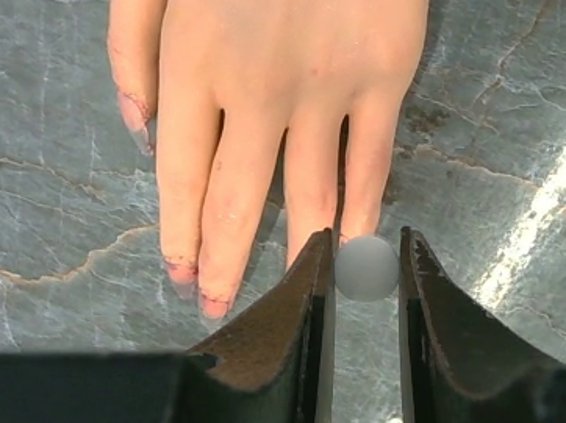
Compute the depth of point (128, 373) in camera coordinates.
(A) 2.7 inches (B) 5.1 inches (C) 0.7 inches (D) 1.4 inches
D
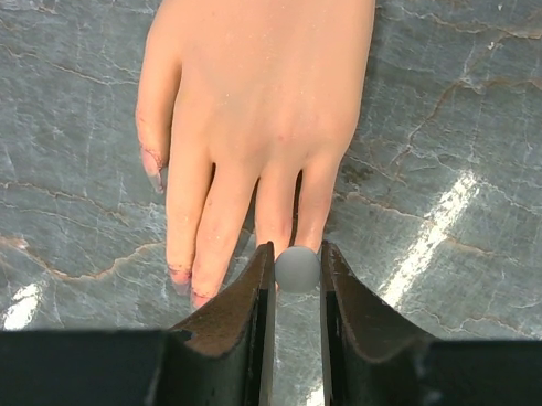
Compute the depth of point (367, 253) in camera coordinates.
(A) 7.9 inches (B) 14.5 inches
A
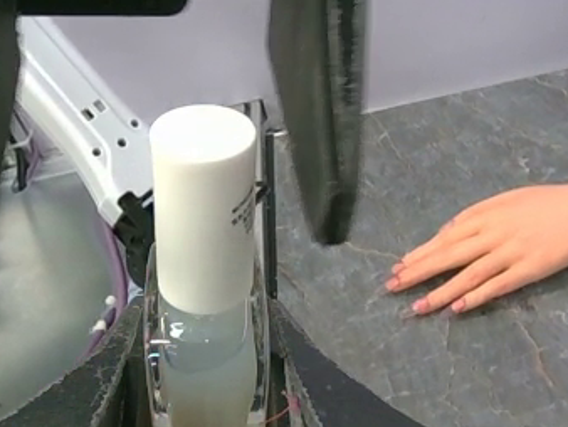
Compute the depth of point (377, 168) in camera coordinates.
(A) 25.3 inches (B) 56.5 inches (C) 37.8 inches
A
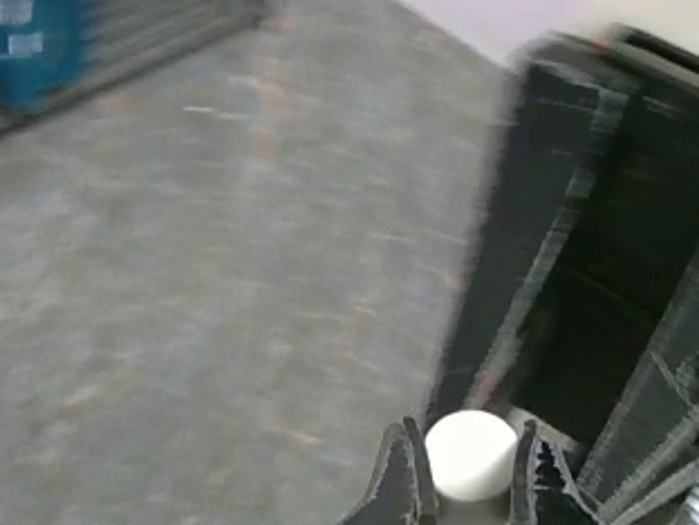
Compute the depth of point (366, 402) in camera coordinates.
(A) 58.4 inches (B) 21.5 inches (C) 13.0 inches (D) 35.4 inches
B
